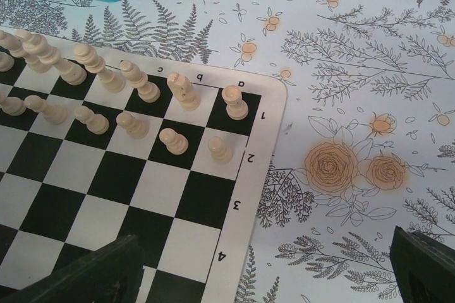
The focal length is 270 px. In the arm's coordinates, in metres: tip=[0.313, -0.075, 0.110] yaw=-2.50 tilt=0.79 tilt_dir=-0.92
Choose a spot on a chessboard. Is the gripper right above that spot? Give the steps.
Chessboard: at (93, 187)
Where the gripper would land: (275, 250)
Error right in the picture: about -0.142 m
Error up in the picture: about 0.046 m
Picture right, in the arm's axes = (cos(yaw), sin(yaw)) = (cos(-2.50), sin(-2.50)) = (-0.801, -0.598)
Picture up, in the arm's axes = (-sin(yaw), cos(yaw)) = (0.598, -0.801)
Move = error right * picture right + error up * picture up = -0.142 * (-0.801, -0.598) + 0.046 * (0.598, -0.801) = (0.141, 0.048) m
Goal = tip + move = (0.313, -0.075) + (0.141, 0.048) = (0.454, -0.027) m
Distance to move = sqrt(0.141^2 + 0.048^2) = 0.149 m
Lined up (within 0.02 m)? 0.149 >= 0.02, so no
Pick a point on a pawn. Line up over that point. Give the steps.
Pawn: at (177, 142)
Where the gripper would land: (275, 250)
Error right in the picture: about -0.072 m
Error up in the picture: about 0.076 m
Picture right, in the arm's axes = (cos(yaw), sin(yaw)) = (cos(-2.50), sin(-2.50)) = (-0.801, -0.598)
Picture up, in the arm's axes = (-sin(yaw), cos(yaw)) = (0.598, -0.801)
Move = error right * picture right + error up * picture up = -0.072 * (-0.801, -0.598) + 0.076 * (0.598, -0.801) = (0.103, -0.018) m
Goal = tip + move = (0.313, -0.075) + (0.103, -0.018) = (0.416, -0.093) m
Distance to move = sqrt(0.103^2 + (-0.018)^2) = 0.105 m
Lined up before moving (within 0.02 m)? 0.105 >= 0.02, so no
